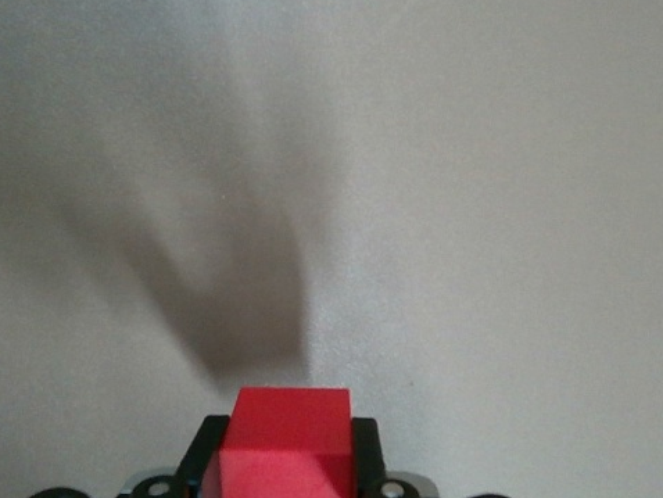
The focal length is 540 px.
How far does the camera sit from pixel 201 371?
199 millimetres

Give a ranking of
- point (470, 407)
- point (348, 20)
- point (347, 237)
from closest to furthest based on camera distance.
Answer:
point (348, 20) < point (347, 237) < point (470, 407)

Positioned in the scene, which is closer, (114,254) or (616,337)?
(114,254)

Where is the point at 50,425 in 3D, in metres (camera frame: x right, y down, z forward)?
(-0.104, 0.065, 0.193)

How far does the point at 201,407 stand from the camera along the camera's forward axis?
20.2 cm

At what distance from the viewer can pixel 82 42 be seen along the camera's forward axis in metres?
0.161

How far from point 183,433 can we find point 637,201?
19.8 cm

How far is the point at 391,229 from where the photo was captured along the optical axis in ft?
0.648

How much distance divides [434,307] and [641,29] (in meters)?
0.122

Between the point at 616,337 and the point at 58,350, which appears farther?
the point at 616,337

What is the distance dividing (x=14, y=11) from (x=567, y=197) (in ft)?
0.640

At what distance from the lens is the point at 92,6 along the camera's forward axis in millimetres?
158

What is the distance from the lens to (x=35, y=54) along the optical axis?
15.9 centimetres

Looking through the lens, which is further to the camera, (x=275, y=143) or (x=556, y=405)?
(x=556, y=405)

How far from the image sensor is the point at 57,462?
19.8 centimetres

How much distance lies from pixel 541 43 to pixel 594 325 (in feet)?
0.376

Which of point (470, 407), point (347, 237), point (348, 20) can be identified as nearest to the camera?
point (348, 20)

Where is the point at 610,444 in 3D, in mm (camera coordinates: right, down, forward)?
(127, 89, 241)

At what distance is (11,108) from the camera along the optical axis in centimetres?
16.3

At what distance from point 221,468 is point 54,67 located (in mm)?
127

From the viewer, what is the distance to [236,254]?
0.624ft

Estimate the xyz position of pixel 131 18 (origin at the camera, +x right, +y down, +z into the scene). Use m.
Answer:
(-0.060, -0.069, 0.161)

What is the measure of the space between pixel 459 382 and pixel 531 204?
0.076m
